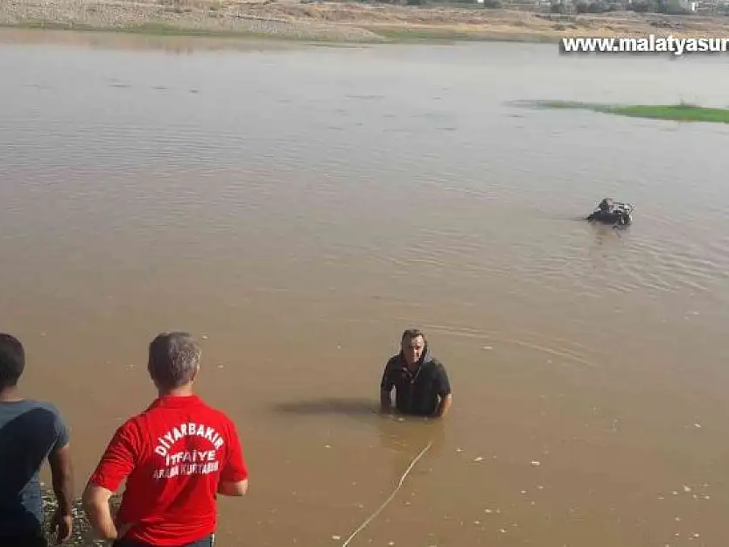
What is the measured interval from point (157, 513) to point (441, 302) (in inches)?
298

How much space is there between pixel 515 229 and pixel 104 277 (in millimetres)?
6665

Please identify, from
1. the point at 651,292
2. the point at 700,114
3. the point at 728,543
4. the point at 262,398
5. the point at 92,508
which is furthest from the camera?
the point at 700,114

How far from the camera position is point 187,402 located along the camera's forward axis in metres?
3.52

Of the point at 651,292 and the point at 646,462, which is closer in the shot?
the point at 646,462

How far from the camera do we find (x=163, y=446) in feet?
11.4

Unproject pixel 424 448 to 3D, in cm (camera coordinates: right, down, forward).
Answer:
(48, 140, 744)

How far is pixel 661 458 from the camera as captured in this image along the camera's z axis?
7512 millimetres

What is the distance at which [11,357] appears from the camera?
368cm

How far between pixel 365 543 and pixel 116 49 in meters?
41.2

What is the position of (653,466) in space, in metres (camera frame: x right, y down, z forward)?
(2.29, 1.53, 7.36)

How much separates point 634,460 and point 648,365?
224 cm

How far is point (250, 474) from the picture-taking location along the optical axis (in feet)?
22.5

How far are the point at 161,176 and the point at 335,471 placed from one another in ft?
35.1

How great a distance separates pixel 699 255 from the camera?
13821 mm

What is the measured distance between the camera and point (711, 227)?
15562mm

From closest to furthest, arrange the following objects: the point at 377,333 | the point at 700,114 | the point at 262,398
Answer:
the point at 262,398 < the point at 377,333 < the point at 700,114

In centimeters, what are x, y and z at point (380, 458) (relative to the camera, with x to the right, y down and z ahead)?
(12, 145, 727)

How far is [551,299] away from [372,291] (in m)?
2.23

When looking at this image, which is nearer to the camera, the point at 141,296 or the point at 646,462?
the point at 646,462

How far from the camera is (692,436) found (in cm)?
794

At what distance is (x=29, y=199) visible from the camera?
14.2m
